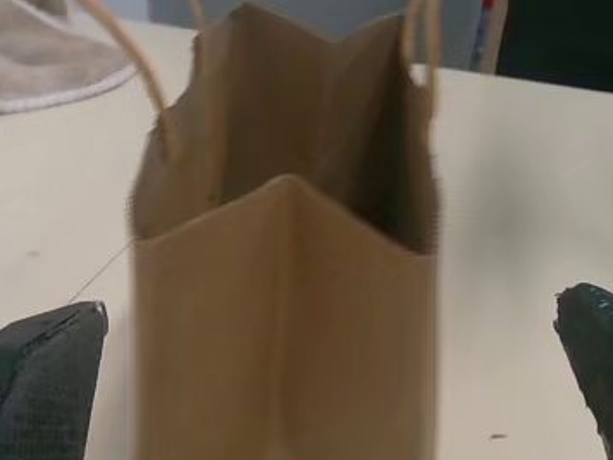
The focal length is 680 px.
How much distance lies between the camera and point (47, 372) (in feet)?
0.248

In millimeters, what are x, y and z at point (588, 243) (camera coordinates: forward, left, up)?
(435, -177, -9)

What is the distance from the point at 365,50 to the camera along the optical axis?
266 mm

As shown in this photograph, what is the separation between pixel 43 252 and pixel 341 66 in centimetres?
21.1

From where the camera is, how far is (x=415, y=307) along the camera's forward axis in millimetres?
164

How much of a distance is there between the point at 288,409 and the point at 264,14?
0.499ft

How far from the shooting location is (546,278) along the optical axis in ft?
1.307

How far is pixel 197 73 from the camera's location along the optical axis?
0.230 meters

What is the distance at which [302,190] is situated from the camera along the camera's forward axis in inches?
7.15

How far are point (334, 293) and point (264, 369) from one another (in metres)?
0.043

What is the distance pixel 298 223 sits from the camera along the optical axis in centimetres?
18.5

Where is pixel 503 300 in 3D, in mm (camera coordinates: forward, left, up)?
(376, -108, -39)

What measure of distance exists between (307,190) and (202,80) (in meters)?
0.077

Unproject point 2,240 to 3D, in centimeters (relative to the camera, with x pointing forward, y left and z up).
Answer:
(38.9, 17.6, -0.6)

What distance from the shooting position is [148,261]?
0.154m

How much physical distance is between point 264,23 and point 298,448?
0.163 m

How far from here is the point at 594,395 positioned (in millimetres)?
91
